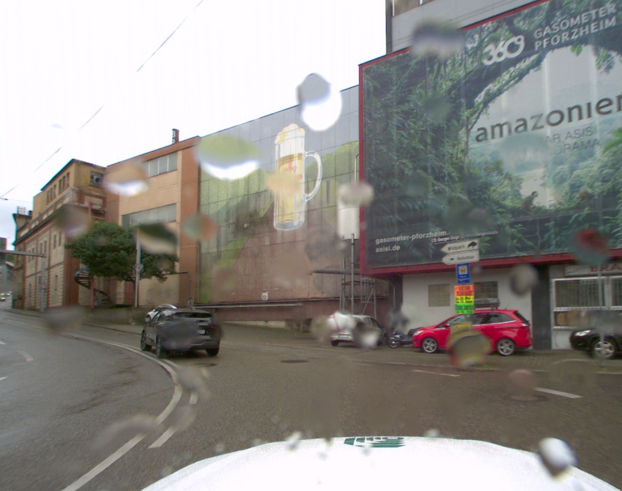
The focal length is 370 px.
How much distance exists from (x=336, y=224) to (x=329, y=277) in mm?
4050

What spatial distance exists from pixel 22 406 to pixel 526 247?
14348 mm

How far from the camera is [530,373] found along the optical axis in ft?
25.4

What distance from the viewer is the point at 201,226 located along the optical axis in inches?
1457

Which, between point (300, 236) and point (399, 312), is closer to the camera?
point (399, 312)

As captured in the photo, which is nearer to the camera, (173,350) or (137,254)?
(173,350)

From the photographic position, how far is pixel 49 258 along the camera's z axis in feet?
158

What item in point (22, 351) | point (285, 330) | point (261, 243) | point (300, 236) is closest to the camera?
point (22, 351)

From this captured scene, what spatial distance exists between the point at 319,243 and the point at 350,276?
3.73 metres

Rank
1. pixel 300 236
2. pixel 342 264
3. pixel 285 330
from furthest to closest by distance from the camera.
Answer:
pixel 300 236 → pixel 285 330 → pixel 342 264

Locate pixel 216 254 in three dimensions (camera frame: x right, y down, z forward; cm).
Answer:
(-834, 99, 3547)

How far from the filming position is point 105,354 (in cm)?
1298

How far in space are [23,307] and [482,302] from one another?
6432 cm

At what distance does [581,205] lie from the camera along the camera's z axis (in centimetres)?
1187

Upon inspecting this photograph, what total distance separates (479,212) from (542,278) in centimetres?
358

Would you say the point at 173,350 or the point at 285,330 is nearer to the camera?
the point at 173,350

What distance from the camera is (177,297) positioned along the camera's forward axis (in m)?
37.2

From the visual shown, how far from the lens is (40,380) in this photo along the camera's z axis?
28.4 ft

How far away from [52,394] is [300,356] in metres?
7.04

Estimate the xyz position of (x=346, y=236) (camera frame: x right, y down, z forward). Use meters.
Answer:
(2.40, -0.50, 23.57)

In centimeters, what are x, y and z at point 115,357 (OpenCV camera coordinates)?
(-591, 349, 1199)

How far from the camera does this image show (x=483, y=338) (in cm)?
1203

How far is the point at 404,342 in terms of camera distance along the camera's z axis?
1524 centimetres
